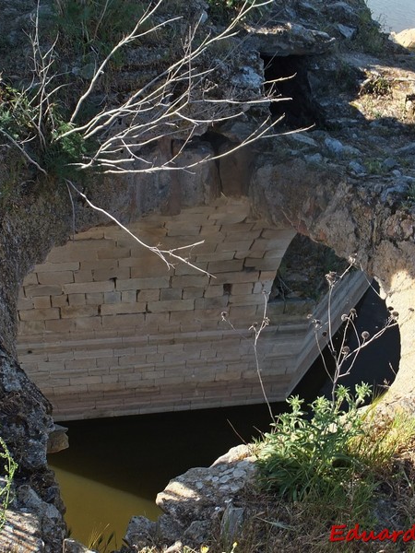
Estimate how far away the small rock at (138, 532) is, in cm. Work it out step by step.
Opposite edges: (136, 515), (136, 552)
Actual size ≈ 16.7 cm
Apparent size = 552 - 515 = 37 px
Focal length ≈ 620 px
Depth = focal length · actual size / apparent size = 620 · 16.7 / 37 = 279.8 cm
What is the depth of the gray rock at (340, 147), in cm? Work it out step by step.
Opposite edges: (324, 138), (360, 155)
Actual size ≈ 34.5 cm
Apparent size = √((360 - 324)² + (155 - 138)²) = 40 px
Depth = focal length · actual size / apparent size = 620 · 34.5 / 40 = 534.8 cm
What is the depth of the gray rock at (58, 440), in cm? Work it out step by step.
Opposite edges: (55, 423), (55, 453)
Actual size ≈ 15.9 cm
Apparent size = 453 - 423 = 30 px
Depth = focal length · actual size / apparent size = 620 · 15.9 / 30 = 328.6 cm
